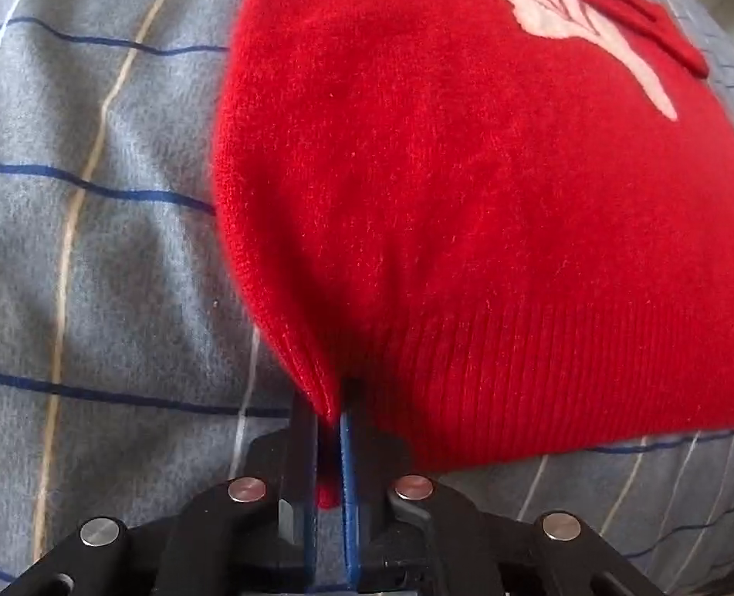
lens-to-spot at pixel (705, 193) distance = 18.5 centimetres
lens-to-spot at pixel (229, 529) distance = 6.7 centimetres
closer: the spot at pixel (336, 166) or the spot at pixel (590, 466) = the spot at pixel (336, 166)
